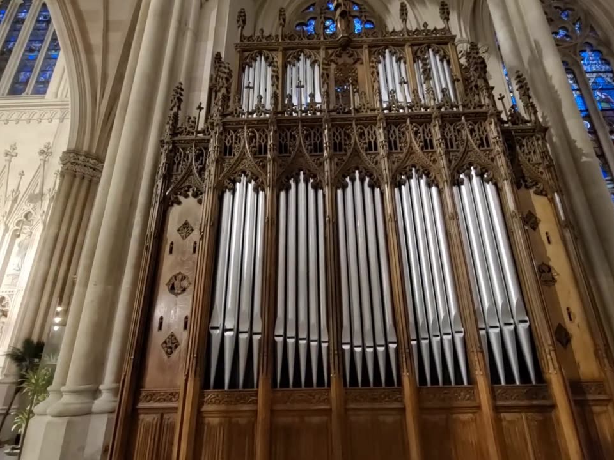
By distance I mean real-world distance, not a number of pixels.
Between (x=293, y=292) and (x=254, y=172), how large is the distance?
166 cm

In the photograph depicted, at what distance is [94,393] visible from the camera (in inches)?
160

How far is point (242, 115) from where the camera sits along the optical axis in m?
5.09

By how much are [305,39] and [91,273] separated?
5.00m

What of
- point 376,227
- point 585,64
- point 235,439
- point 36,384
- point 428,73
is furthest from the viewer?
point 585,64

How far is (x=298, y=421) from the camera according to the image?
3683 millimetres

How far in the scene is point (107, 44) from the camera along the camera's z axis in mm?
11001

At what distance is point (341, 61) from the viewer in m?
6.26

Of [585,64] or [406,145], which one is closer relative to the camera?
[406,145]

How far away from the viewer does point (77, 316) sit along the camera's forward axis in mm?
4476

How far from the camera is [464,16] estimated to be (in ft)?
29.3

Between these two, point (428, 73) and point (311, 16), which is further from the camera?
point (311, 16)

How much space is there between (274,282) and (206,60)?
4.26 metres

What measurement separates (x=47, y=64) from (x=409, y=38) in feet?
54.9

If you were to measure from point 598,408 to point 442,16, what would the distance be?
5.98 m

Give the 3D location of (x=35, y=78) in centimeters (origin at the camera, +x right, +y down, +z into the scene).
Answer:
(-1119, -625, 1580)

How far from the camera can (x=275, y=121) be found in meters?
4.95

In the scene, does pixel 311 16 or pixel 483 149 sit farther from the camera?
pixel 311 16

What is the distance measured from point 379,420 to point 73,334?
3523 mm

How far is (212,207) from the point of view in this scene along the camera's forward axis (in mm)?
4488

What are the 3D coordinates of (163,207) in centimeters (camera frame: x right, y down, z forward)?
(-177, -27, 469)

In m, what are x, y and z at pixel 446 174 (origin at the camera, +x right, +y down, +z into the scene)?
(1.72, -0.69, 4.58)

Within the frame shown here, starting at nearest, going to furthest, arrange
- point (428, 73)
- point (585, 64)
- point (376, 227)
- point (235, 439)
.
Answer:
point (235, 439), point (376, 227), point (428, 73), point (585, 64)
